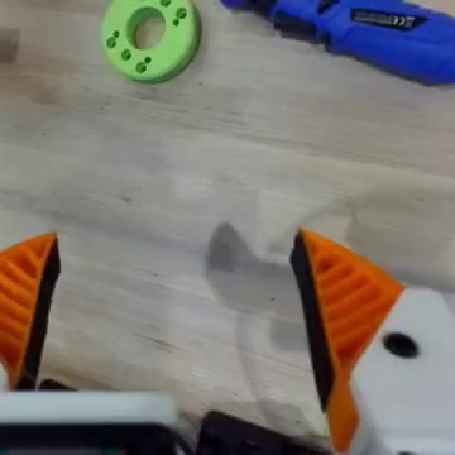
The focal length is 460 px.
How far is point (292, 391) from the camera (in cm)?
40.3
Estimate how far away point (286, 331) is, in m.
0.403
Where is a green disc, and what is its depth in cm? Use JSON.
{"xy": [149, 65], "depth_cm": 41.3}
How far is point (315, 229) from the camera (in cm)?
39.4
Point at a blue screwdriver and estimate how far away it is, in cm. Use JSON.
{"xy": [405, 37], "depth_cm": 33.1}
